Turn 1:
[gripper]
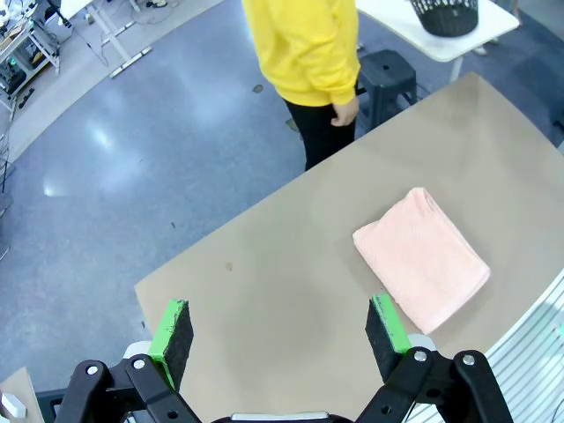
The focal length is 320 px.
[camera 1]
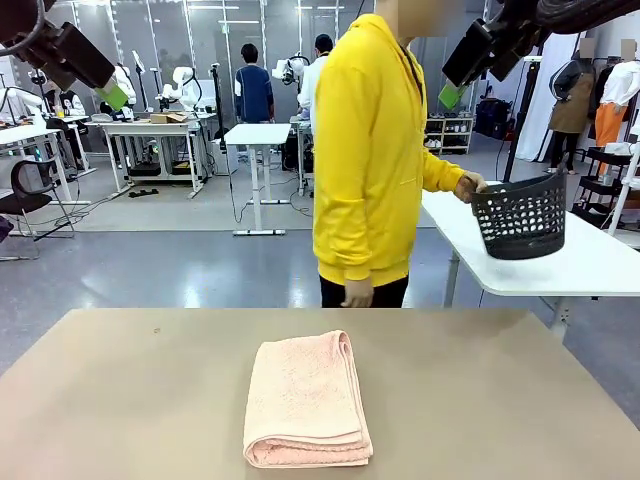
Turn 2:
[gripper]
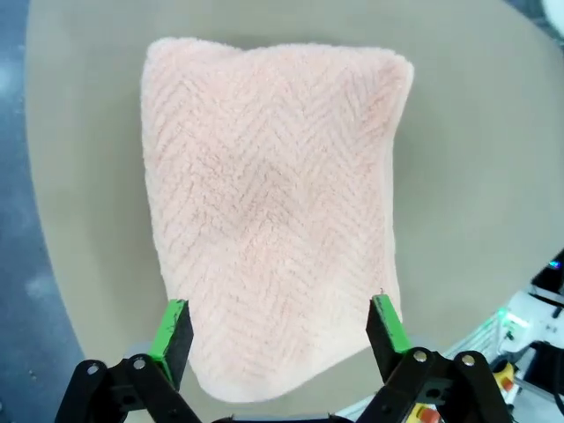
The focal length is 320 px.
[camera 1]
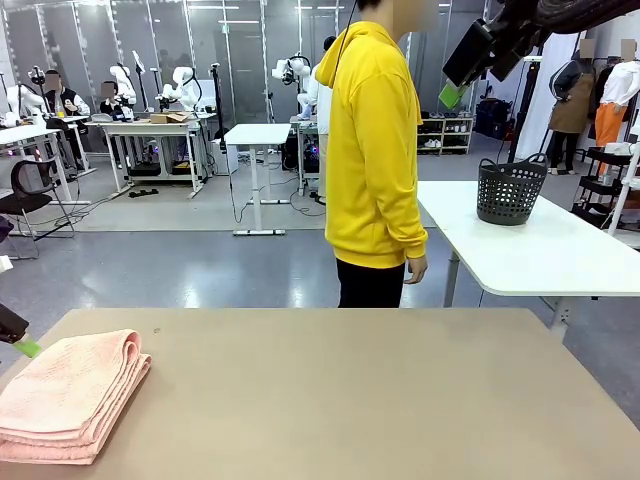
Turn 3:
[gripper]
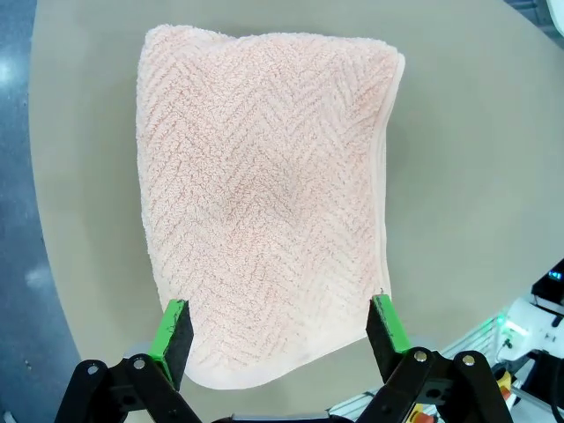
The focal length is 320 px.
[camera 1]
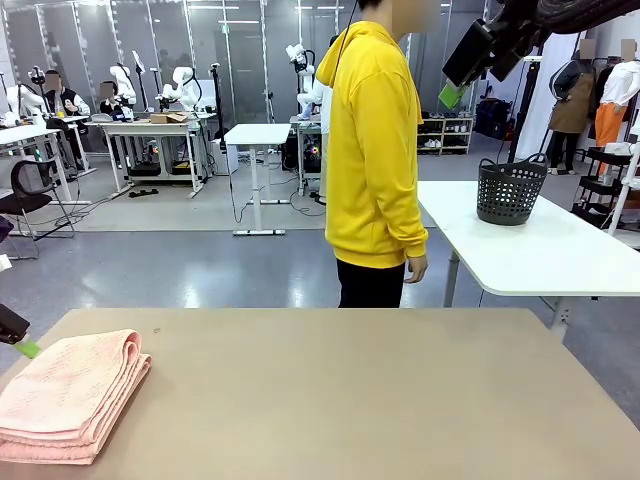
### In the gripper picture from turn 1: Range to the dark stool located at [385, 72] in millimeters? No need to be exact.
1442 mm.

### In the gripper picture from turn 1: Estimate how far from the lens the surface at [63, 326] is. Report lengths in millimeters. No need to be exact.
1757 mm.

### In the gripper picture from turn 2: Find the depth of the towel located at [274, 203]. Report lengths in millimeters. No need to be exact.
211 mm.

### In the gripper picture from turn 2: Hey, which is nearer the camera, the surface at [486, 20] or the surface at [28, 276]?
The surface at [486, 20].

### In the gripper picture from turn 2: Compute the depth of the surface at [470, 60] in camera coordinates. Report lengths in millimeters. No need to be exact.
361 mm.

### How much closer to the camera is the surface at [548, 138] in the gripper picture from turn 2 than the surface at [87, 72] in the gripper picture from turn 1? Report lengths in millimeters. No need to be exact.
2330 mm.

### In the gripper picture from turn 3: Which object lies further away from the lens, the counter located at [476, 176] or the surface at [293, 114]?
The counter located at [476, 176].

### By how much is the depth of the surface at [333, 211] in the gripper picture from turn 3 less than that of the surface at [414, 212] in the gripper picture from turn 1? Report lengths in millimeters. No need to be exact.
383 mm.

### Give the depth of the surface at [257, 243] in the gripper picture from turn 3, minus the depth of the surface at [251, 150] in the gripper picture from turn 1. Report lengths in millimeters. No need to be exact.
-1716 mm.

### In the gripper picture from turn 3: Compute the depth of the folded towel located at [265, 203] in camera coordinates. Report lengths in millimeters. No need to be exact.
219 mm.

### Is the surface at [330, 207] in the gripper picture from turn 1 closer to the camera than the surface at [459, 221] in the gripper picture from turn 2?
No.

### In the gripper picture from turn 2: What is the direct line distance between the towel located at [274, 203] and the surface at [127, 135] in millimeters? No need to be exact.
121 mm.

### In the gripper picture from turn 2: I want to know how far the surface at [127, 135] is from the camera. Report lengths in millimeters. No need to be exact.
213 mm.

